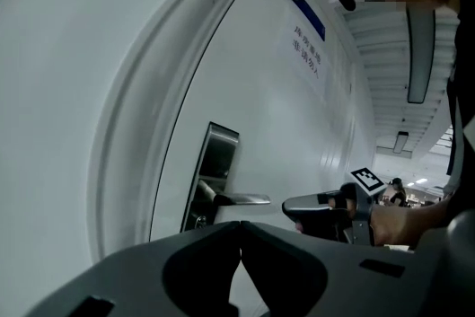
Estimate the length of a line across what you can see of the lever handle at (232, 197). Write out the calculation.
Actual span ≈ 12.2 cm
Endpoints: (201, 190), (260, 204)
Apparent span = sqrt((260 - 201)^2 + (204 - 190)^2) = 61 px
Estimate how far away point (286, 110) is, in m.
0.368
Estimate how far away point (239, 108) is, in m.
0.284
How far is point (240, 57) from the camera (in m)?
0.263
